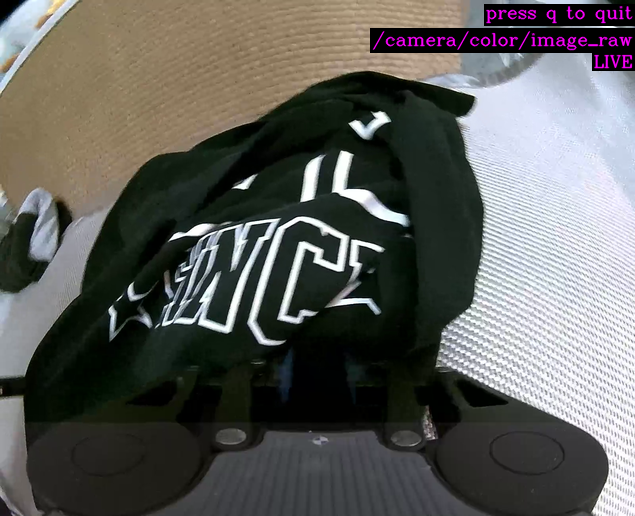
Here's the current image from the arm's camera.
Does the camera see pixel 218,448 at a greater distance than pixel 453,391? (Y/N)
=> N.
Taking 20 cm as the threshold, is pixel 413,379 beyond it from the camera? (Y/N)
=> N.
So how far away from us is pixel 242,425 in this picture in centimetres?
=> 5.6
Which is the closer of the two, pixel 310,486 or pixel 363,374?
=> pixel 310,486
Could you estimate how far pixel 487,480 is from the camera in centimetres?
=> 3.6
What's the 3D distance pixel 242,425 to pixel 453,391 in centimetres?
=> 5.4
